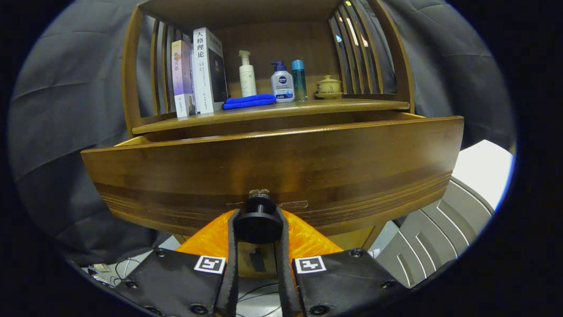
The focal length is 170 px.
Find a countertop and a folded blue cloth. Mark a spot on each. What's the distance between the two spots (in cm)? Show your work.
Countertop: pixel (321, 105), depth ~ 24.5 cm
Folded blue cloth: pixel (250, 101), depth ~ 43.4 cm
Gap across the image ~ 13.4 cm
Depth gap = 43.4 - 24.5 = 18.9 cm
Total distance = sqrt(gap across the image**2 + depth gap**2) = sqrt(13.4**2 + 18.9**2) = 23.2 cm
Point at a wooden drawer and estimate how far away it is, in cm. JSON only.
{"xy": [279, 168], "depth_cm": 13.6}
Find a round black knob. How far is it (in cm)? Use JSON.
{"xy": [258, 224], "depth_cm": 10.9}
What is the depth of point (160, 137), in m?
0.314
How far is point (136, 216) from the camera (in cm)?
16.9
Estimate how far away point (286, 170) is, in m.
0.136
